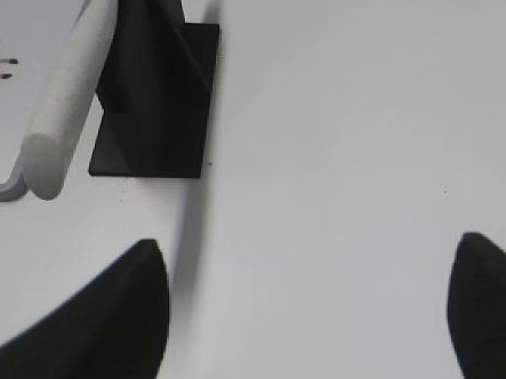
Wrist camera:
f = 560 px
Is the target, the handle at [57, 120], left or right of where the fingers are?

Left

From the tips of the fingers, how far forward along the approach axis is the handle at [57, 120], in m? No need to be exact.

0.14 m

